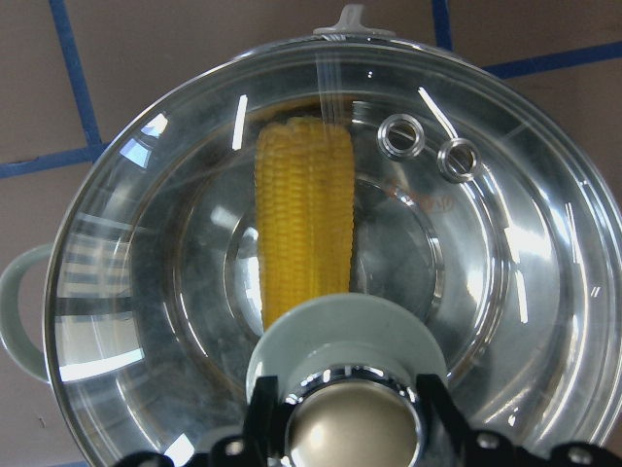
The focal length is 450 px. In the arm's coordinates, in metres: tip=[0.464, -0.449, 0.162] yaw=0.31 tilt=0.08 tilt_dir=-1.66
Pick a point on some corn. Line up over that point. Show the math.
Corn: pixel (302, 225)
Spot straight below the gripper: (347, 399)
Error right in the picture ≈ -0.018 m
Error up in the picture ≈ 0.052 m
Picture right, in the arm's axes = (cos(yaw), sin(yaw)) = (cos(0.31), sin(0.31)) = (0.952, 0.305)
Picture up, in the arm's axes = (-sin(yaw), cos(yaw)) = (-0.305, 0.952)
Move = error right · picture right + error up · picture up = -0.018 · (0.952, 0.305) + 0.052 · (-0.305, 0.952) = (-0.033, 0.044) m
New position = tip + move = (0.464, -0.449) + (-0.033, 0.044) = (0.431, -0.405) m
Length of the move = √((-0.033)² + 0.044²) = 0.055 m
Lined up before moving (within 0.02 m)? 0.055 ≥ 0.02, so no
